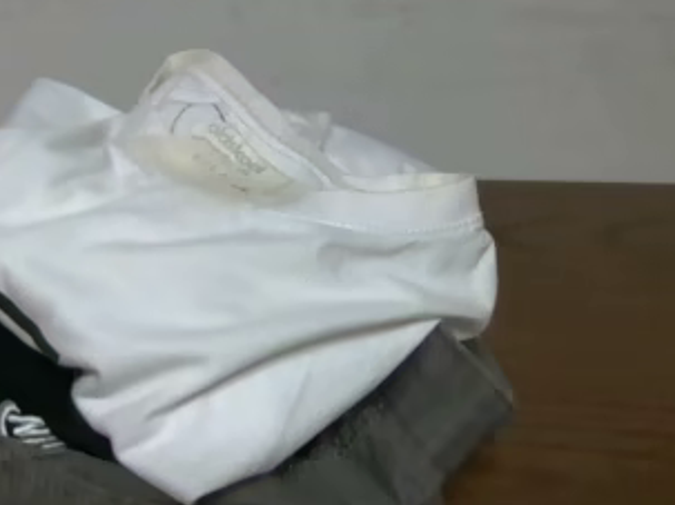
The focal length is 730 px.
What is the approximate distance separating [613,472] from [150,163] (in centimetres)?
25.4

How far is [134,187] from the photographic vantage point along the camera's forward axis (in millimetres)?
281

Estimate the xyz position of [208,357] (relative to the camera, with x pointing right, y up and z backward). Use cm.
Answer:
(-4.4, -3.6, -24.6)

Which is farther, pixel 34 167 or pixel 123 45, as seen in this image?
pixel 123 45

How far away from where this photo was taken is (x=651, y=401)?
0.383 metres

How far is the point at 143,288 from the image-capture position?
0.251 metres

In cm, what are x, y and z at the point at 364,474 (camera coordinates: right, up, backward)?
(1.0, -8.1, -26.0)

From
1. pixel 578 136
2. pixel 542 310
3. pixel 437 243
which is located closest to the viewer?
pixel 437 243

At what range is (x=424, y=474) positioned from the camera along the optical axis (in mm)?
255

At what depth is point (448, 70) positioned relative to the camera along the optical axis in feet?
1.928

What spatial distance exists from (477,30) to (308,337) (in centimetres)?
39.2

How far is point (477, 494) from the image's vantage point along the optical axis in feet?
1.053

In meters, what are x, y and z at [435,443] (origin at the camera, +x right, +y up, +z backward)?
(0.035, -0.069, -0.256)

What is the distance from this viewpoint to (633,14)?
22.71 inches

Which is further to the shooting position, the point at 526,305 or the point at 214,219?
the point at 526,305

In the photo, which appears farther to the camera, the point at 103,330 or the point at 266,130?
the point at 266,130

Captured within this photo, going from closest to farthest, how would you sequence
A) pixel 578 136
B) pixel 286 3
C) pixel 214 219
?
pixel 214 219, pixel 286 3, pixel 578 136

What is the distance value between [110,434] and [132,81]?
0.398 m

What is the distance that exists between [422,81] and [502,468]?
351 mm

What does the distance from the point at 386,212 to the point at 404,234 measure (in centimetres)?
1.2

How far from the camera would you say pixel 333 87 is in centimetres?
58.8

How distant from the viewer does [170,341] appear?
24.4 cm

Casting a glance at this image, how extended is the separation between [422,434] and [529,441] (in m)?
0.118
